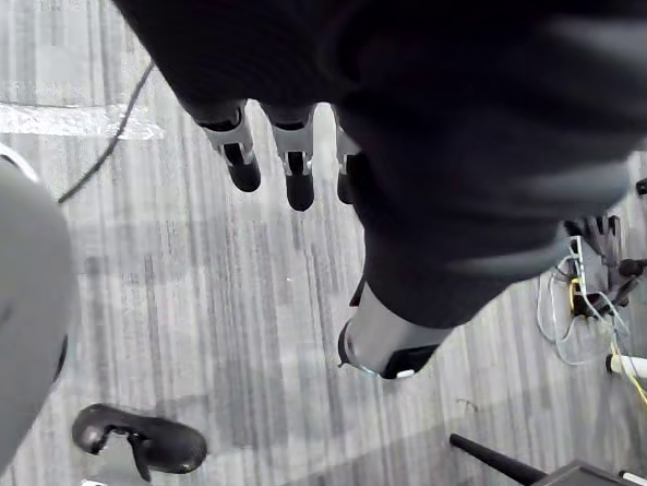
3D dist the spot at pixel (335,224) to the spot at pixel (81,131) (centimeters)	46
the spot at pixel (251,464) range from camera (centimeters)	59
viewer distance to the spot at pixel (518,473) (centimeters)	59
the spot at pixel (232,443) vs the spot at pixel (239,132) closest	spot at pixel (239,132)
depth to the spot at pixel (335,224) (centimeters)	70
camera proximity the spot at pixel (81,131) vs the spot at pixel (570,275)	spot at pixel (81,131)
